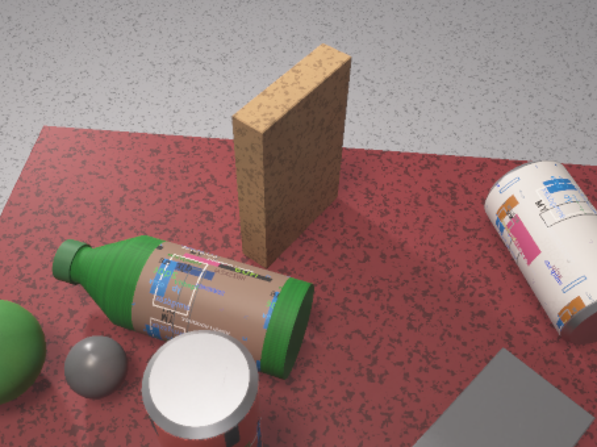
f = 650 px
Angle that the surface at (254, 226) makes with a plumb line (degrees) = 0
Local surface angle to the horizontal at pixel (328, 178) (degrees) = 90
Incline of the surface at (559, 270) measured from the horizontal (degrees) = 52
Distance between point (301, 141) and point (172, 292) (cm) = 12.9
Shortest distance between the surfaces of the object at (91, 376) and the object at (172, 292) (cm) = 1.0
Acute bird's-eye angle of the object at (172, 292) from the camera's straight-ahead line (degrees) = 73
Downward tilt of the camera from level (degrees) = 52
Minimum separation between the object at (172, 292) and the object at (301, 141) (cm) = 2.6
